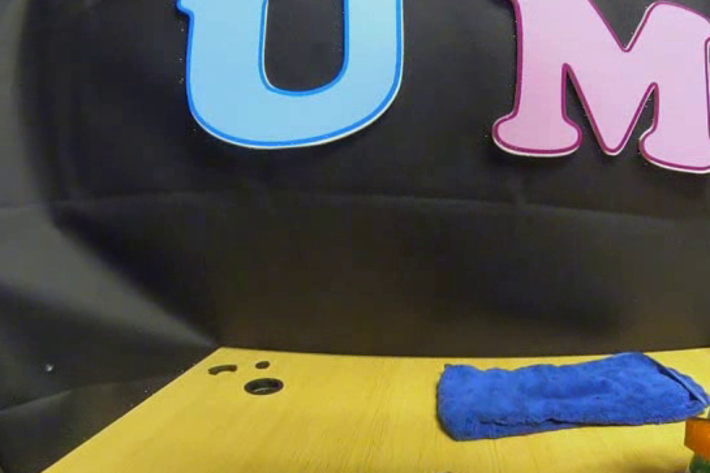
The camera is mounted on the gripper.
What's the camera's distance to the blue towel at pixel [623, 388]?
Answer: 46 centimetres.
